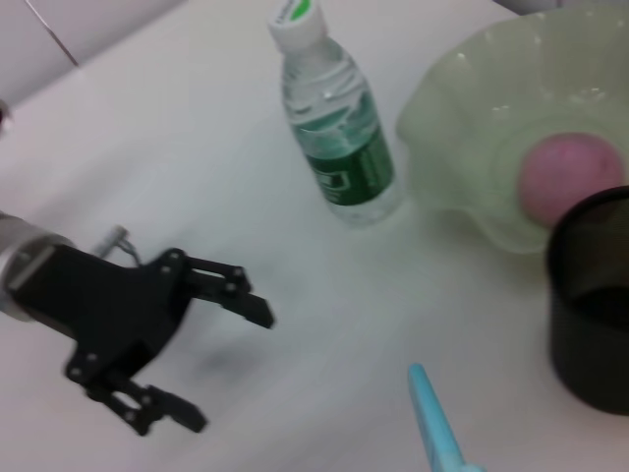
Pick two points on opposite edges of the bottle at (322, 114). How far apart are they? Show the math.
Real size ≈ 5.9 cm
Endpoints: (289, 125), (373, 98)
Size in the image = sqrt((373 - 289)^2 + (125 - 98)^2) = 88 px
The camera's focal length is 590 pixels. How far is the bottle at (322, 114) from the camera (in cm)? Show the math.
Distance = focal length * real size / size in the image = 590 * 5.9 / 88 = 39.6 cm
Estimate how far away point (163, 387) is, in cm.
44.0
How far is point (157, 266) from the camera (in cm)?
33.9
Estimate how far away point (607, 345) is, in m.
0.271
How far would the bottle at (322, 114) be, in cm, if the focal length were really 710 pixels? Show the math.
Distance = focal length * real size / size in the image = 710 * 5.9 / 88 = 47.6 cm
